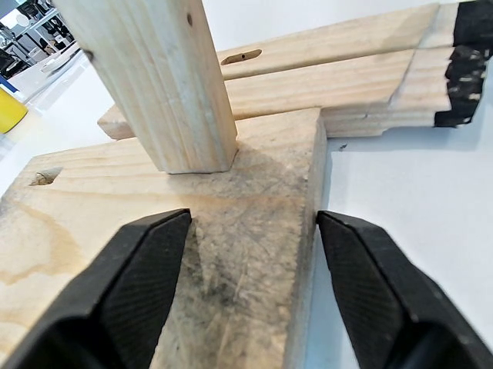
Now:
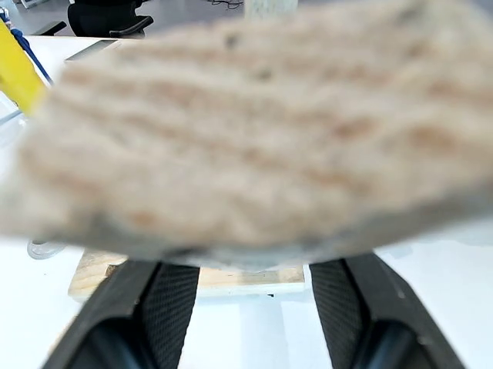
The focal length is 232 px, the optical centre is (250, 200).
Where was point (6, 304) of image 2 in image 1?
out of view
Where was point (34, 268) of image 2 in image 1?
out of view
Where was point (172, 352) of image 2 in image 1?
on the gripper
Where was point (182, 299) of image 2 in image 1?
on the gripper
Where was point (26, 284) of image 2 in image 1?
out of view
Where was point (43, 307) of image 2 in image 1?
out of view
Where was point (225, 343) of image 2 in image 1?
out of view
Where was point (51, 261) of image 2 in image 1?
out of view
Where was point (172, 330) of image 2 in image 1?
on the gripper
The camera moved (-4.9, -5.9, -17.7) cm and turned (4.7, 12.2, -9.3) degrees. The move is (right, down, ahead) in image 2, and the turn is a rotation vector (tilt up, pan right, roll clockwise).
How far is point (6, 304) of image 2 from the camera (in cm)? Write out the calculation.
In image 1: out of view, so can't triangulate
Depth: about 24.3 cm
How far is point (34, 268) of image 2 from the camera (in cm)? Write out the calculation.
In image 1: out of view, so can't triangulate
Depth: about 26.5 cm
